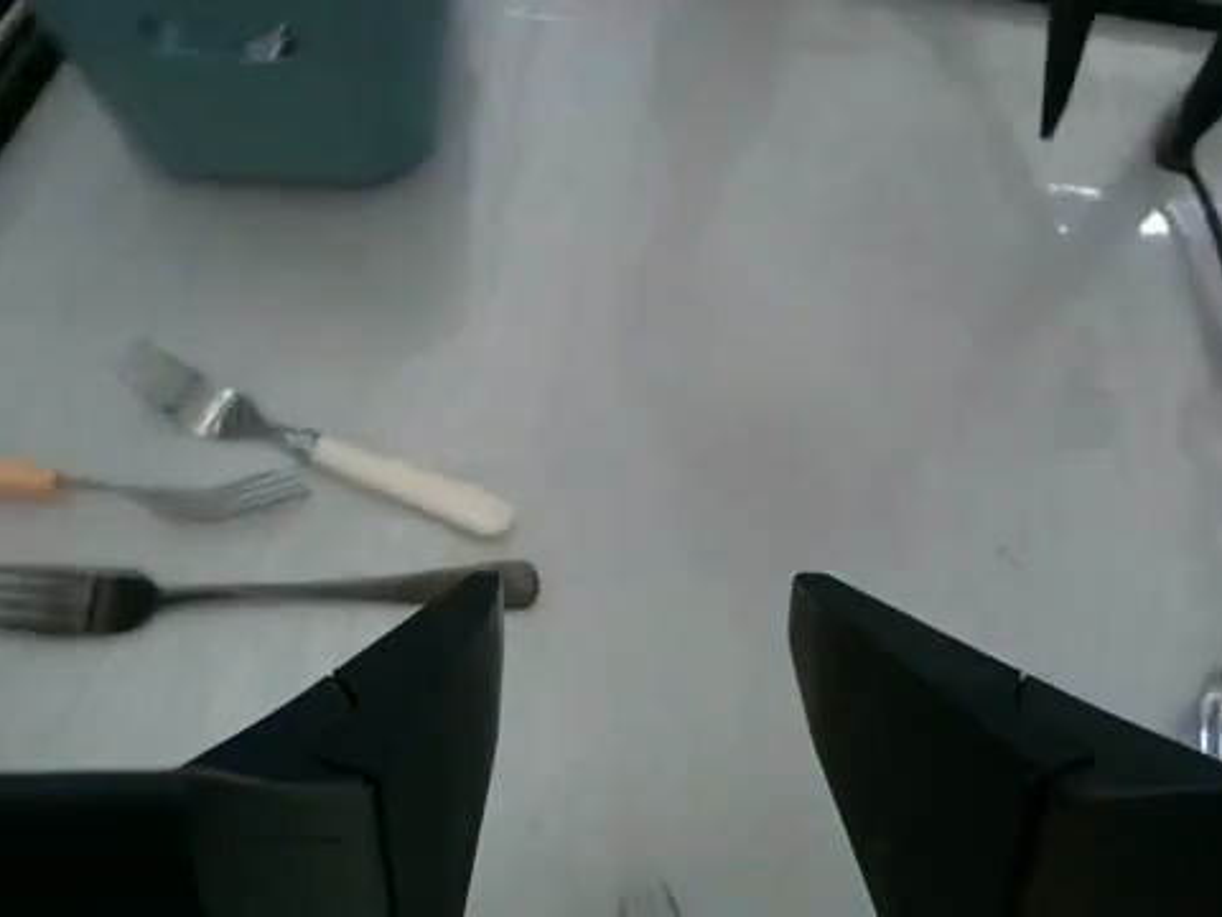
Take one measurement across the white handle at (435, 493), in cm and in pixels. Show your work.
True size ~ 8.8 cm
Edges: (315, 443), (510, 525)
Size in pixels = sqrt((510 - 315)**2 + (525 - 443)**2) = 212 px
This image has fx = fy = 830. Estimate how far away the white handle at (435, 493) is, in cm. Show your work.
Distance = focal length * true size / size in pixels = 830 * 8.8 / 212 = 34.5 cm
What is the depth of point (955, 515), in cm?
37.0
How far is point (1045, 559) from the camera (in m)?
0.36
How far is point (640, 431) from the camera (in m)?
0.37
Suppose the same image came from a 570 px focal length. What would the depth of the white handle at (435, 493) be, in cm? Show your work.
Distance = focal length * true size / size in pixels = 570 * 8.8 / 212 = 23.7 cm
